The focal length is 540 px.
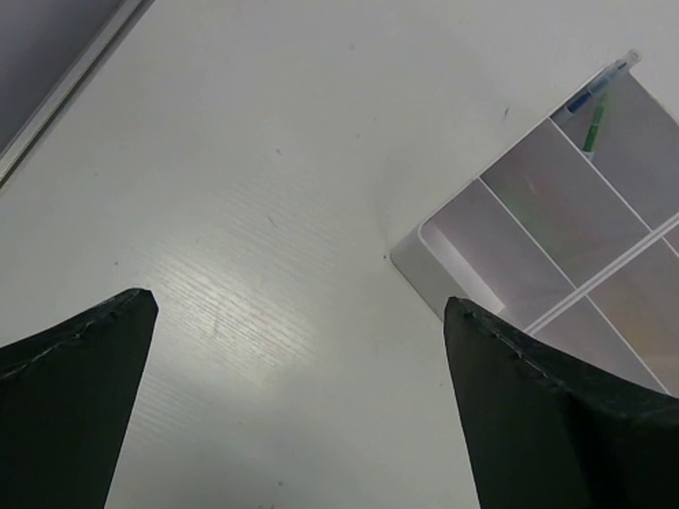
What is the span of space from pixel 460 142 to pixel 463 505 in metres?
0.275

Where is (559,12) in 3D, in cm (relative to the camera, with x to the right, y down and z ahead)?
(20.1, -22.1, 49.2)

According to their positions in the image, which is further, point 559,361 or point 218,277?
point 218,277

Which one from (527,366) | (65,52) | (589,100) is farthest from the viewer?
(65,52)

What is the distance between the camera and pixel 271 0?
44.1cm

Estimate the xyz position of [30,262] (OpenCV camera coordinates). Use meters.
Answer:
(-0.214, 0.005, 0.362)

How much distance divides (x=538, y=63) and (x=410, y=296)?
244mm

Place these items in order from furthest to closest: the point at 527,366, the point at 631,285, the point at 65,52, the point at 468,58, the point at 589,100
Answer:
the point at 468,58, the point at 65,52, the point at 631,285, the point at 589,100, the point at 527,366

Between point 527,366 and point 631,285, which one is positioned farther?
point 631,285

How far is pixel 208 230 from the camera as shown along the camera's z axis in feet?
1.279

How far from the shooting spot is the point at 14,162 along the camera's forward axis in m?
0.385

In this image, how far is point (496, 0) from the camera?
48.2 centimetres

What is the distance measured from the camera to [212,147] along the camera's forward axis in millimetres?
404

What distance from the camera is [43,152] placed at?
0.380 meters

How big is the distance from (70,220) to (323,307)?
19.1 centimetres

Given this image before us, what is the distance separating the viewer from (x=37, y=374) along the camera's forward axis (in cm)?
8.9

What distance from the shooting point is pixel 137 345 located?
13.8 centimetres

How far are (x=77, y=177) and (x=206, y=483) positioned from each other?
23.3cm

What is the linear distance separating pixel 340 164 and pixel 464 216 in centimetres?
10.6

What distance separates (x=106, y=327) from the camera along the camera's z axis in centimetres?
11.8

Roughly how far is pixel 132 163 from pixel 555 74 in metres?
0.366

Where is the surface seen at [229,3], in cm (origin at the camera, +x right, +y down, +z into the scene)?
(-9.1, -20.6, 43.3)

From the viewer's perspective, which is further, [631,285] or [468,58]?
[468,58]
